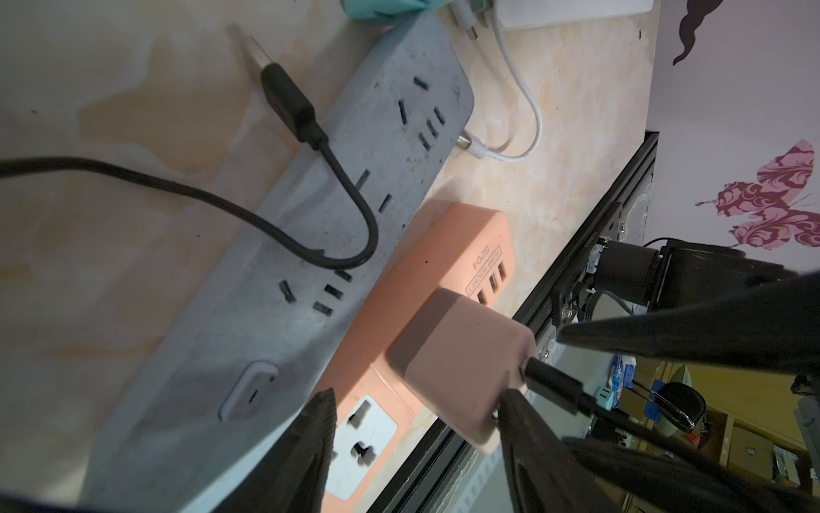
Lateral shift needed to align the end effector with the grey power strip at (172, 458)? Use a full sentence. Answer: Seen from the wrist camera, the grey power strip at (172, 458) is offset from the fingertips by 0.065 m left.
